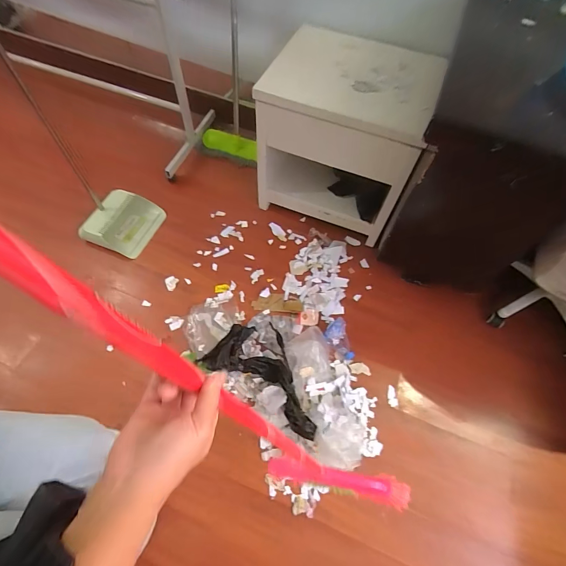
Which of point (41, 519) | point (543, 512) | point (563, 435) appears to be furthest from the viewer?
point (563, 435)

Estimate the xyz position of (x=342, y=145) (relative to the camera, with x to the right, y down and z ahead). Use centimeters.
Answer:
(19.1, -44.4, 106.4)

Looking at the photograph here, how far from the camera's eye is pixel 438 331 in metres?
1.228

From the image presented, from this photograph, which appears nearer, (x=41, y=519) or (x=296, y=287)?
(x=41, y=519)

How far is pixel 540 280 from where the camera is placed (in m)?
1.018

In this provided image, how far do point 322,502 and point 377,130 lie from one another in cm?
111.4

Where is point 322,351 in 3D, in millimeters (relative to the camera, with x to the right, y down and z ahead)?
(133, 230, 1101)

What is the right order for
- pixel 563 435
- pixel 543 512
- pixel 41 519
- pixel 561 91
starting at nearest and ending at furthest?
pixel 41 519
pixel 561 91
pixel 543 512
pixel 563 435

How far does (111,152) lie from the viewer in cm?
135.7

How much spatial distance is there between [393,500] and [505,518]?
1.711 feet

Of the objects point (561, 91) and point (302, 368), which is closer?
point (561, 91)

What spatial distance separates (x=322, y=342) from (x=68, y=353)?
90.8cm

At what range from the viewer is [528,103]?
0.751 m

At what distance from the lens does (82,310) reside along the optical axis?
0.626ft

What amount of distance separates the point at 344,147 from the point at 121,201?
0.918 m

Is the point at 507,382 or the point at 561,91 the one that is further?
the point at 507,382

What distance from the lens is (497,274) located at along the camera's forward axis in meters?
1.111

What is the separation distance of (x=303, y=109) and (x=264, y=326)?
733 millimetres

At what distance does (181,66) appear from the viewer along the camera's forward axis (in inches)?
59.86

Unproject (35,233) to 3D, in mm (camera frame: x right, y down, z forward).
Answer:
(-1036, -209, 1375)

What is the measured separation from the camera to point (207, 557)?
2.942 ft

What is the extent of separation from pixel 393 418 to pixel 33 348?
1.275 meters

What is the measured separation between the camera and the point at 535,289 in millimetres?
1202
